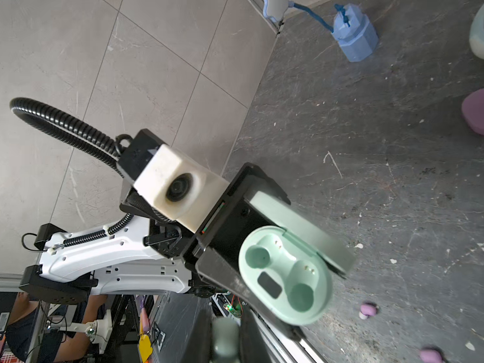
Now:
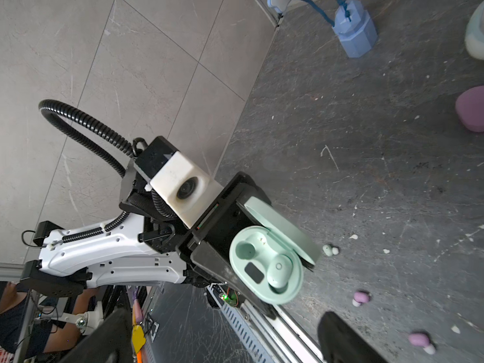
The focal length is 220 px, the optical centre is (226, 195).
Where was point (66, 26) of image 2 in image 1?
[71, 44]
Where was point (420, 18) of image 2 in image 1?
[421, 19]
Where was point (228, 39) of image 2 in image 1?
[229, 48]
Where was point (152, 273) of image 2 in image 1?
[158, 282]
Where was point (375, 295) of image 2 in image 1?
[382, 308]
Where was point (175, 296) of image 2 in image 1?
[181, 306]
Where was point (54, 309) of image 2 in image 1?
[63, 318]
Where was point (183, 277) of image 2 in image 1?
[188, 287]
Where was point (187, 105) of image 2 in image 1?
[189, 115]
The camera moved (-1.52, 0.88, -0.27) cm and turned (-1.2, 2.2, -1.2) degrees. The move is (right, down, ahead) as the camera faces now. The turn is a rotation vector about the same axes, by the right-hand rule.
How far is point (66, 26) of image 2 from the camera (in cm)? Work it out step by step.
Same point in image 1: (71, 44)
Lens distortion: small, but non-square pixels can throw off triangulation
Depth ≈ 51.8 cm
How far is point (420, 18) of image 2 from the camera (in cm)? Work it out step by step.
Same point in image 1: (421, 19)
Lens distortion: small, but non-square pixels can throw off triangulation
Depth ≈ 40.9 cm
